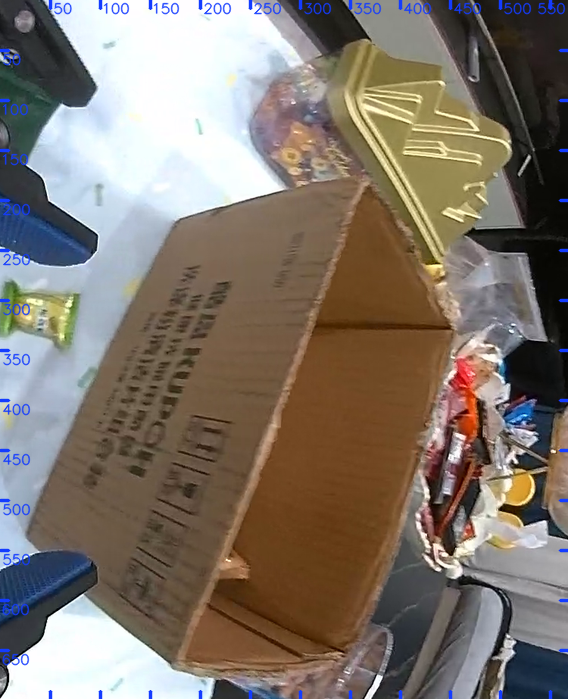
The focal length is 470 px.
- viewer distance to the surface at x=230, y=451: 166 mm
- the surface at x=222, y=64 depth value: 341 mm
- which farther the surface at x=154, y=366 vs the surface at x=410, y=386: the surface at x=410, y=386
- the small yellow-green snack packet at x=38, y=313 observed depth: 223 mm
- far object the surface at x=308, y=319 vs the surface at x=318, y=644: the surface at x=318, y=644
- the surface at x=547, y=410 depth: 2296 mm
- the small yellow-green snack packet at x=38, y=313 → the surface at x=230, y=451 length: 137 mm
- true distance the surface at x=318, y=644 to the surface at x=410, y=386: 175 mm
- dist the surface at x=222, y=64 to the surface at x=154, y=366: 277 mm
